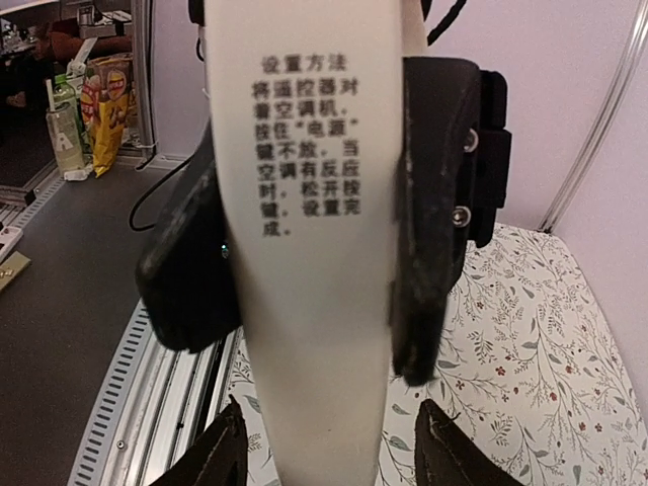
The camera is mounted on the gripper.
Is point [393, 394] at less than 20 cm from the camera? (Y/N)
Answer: N
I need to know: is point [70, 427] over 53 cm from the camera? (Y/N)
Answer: N
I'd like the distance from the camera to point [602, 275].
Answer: ~59.0 cm
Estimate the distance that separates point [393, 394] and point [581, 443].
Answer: ~31.7 cm
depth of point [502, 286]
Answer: ~58.5 cm
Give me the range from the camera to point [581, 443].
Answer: ~35.2 cm
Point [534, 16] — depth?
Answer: ~48.9 cm
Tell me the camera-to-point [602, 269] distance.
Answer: ~59.2 cm
